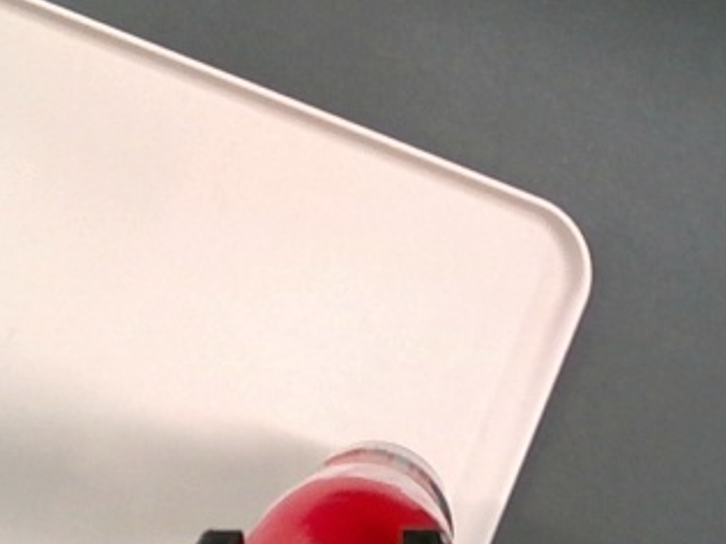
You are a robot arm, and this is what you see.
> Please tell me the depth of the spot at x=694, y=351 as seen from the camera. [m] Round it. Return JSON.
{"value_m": 0.40}
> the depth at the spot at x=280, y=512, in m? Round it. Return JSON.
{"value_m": 0.17}
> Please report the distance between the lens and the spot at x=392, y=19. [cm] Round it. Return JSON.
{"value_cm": 39}
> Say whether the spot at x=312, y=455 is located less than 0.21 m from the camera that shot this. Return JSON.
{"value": false}
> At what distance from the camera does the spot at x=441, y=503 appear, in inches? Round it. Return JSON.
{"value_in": 8}
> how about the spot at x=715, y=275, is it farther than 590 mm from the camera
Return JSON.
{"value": false}
